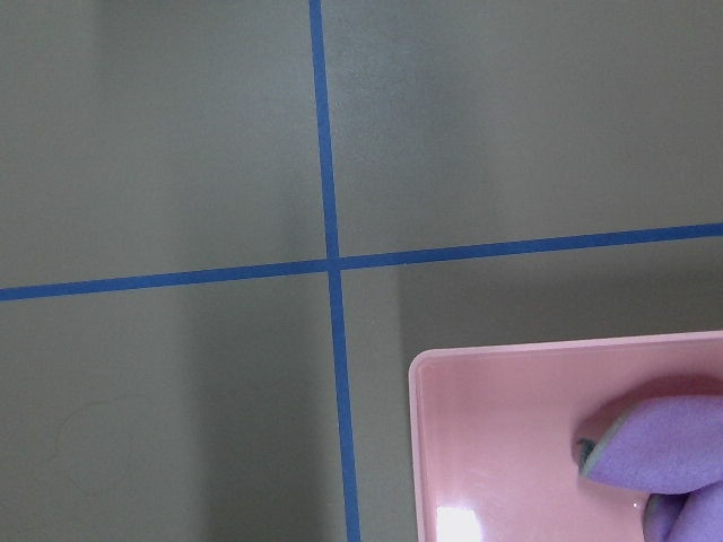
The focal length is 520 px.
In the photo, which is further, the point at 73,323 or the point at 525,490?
the point at 73,323

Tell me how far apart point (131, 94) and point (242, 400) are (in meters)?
0.28

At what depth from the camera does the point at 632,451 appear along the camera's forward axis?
35.1 cm

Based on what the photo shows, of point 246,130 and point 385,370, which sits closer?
point 385,370

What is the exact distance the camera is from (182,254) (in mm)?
428

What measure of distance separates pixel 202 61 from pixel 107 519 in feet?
1.25

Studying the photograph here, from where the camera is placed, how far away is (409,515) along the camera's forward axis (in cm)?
39.3

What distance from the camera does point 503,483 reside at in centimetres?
38.9

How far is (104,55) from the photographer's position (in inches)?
17.91

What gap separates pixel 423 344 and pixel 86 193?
30.7 centimetres

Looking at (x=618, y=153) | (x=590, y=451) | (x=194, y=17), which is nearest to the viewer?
(x=590, y=451)

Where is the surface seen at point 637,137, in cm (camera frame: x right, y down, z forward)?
(22.1, -10.6, 42.0)

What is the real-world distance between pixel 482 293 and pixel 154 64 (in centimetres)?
34.0

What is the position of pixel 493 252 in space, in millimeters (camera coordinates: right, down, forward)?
(103, -13, 414)

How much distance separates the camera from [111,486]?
40.5cm

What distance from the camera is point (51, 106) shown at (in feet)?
1.48

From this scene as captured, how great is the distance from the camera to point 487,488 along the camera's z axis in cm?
38.9

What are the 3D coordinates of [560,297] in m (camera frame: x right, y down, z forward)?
(0.154, 0.022, 0.407)

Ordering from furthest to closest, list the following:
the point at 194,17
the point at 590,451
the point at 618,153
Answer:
the point at 194,17
the point at 618,153
the point at 590,451

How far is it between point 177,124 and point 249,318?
17.7cm

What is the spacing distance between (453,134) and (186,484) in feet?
1.14

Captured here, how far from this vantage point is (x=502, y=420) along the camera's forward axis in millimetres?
395

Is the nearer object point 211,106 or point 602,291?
point 602,291
